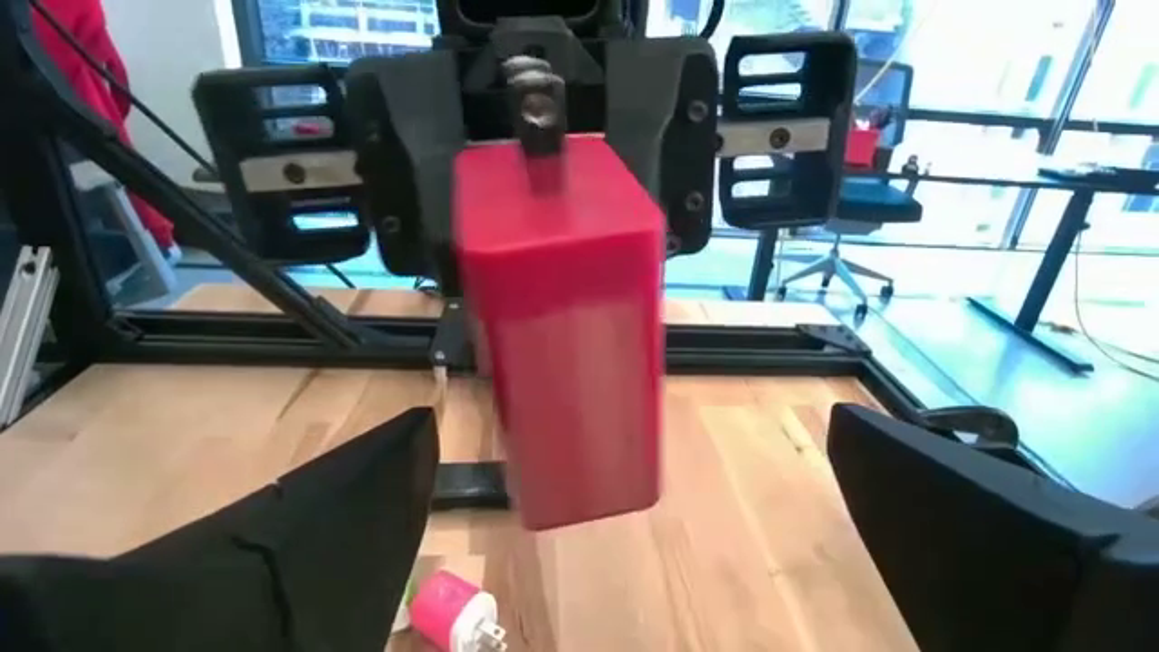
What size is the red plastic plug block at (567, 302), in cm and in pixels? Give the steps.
Real span ≈ 5.9 cm
Opposite edges: (552, 156), (589, 518)
Span in the image = √((589 - 552)² + (518 - 156)²) = 364 px
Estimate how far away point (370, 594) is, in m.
0.079
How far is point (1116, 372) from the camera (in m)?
2.527
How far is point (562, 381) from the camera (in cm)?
8.4
